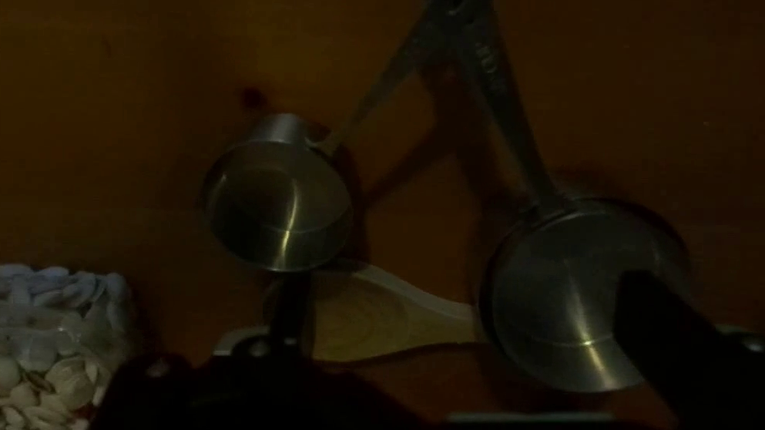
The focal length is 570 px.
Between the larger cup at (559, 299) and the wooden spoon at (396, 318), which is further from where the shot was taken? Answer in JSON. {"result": "wooden spoon"}
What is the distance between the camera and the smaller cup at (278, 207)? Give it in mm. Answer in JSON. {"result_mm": 243}
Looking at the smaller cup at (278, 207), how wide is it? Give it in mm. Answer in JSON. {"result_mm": 59}
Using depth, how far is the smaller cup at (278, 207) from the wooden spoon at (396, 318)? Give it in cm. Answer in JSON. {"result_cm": 8}
